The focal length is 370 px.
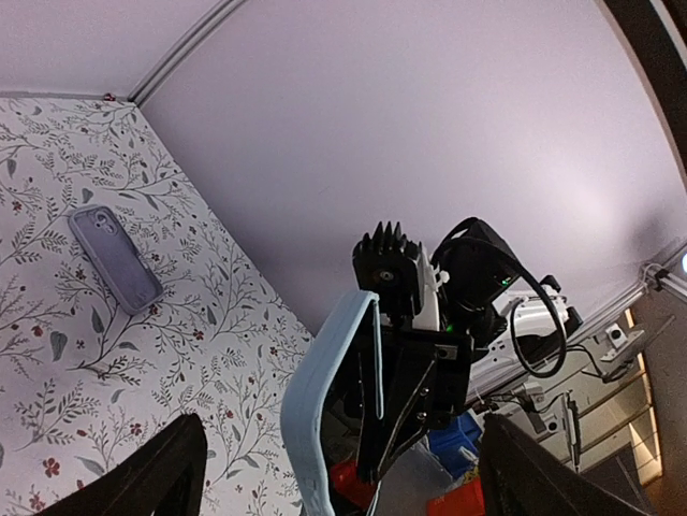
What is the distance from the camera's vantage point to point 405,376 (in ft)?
0.665

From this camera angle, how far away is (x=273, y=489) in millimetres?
395

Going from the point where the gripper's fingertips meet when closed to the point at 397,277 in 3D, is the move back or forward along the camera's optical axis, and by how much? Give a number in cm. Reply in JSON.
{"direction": "forward", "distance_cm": 10.1}

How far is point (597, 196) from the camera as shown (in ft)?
2.111

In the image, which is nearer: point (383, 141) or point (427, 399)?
point (427, 399)

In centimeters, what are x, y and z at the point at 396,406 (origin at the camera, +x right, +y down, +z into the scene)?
(3.1, 8.4, 18.8)

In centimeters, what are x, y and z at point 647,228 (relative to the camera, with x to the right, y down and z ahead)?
(71.9, -5.7, 64.5)

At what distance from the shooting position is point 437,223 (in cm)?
69.9

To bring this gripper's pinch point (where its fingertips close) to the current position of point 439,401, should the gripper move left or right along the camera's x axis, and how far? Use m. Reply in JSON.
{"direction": "right", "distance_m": 0.067}

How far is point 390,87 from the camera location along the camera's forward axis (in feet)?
2.078

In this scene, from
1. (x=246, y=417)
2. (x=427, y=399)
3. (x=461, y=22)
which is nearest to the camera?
(x=427, y=399)

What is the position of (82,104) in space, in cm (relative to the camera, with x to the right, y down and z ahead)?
(-44.0, -25.2, 48.1)

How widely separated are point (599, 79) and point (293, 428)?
83.9 cm

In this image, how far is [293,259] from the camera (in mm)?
750

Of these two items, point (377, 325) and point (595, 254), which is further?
point (595, 254)

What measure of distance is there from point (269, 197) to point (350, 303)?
61.3cm

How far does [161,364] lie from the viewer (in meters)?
0.380

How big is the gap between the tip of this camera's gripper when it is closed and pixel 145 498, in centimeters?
5.5

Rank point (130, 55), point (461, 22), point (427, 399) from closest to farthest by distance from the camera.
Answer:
point (427, 399)
point (130, 55)
point (461, 22)

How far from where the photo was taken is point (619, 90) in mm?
570

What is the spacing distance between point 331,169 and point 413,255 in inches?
20.96

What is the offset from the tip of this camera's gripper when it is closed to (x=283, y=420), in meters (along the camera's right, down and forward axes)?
(-0.016, -0.004, 0.002)

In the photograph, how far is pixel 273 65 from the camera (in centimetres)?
64.0

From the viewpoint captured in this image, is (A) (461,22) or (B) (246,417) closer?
(B) (246,417)

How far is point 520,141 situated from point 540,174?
8.0 centimetres

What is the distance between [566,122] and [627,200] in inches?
9.31

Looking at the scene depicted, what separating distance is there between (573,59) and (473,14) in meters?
0.227
